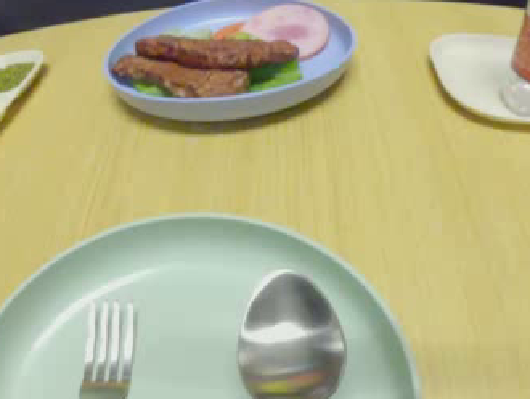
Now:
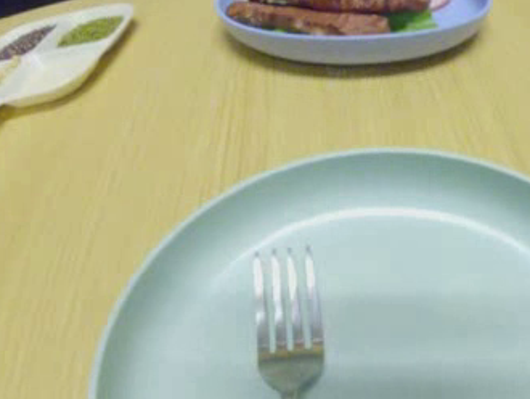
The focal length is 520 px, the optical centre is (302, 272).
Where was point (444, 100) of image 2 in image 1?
[287, 154]
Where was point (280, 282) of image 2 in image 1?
[107, 325]
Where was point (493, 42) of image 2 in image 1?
[353, 91]
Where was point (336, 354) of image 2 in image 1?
[140, 388]
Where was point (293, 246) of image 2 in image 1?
[121, 296]
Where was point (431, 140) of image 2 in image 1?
[262, 196]
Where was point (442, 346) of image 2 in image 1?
[224, 382]
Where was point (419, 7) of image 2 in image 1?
[285, 59]
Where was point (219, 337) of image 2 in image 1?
[59, 367]
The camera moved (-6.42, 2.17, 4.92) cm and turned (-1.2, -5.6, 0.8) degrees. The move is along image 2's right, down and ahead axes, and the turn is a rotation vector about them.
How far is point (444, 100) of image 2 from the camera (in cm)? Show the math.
In image 1: (287, 154)
Lens distortion: too large to triangulate
Depth ≈ 29.0 cm
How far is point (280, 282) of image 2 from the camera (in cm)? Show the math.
In image 1: (107, 325)
Lens distortion: too large to triangulate
Depth ≈ 20.8 cm
